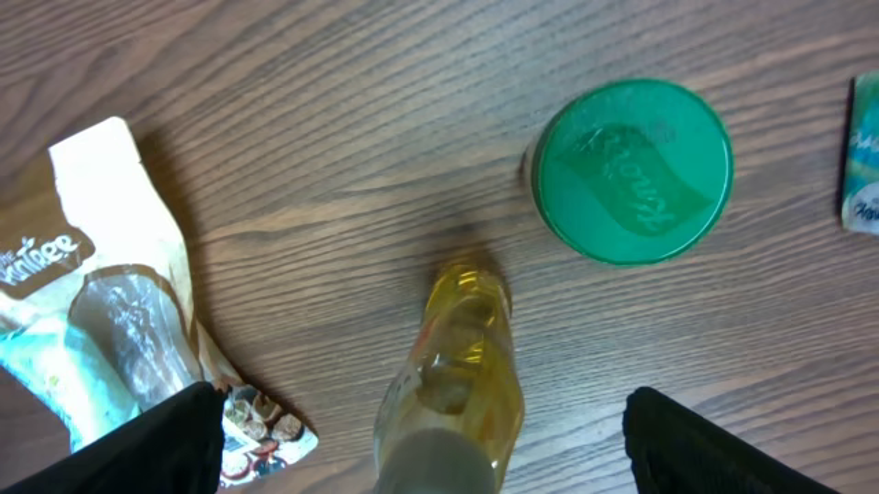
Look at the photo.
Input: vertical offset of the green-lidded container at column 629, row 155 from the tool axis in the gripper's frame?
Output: Up by 3.6 centimeters
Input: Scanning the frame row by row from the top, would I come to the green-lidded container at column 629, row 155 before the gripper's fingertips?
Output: Yes
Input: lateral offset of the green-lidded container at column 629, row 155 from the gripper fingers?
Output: Right by 6.7 centimeters
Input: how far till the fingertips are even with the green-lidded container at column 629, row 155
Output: 8.1 centimeters
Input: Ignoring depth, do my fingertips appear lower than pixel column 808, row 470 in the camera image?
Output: No
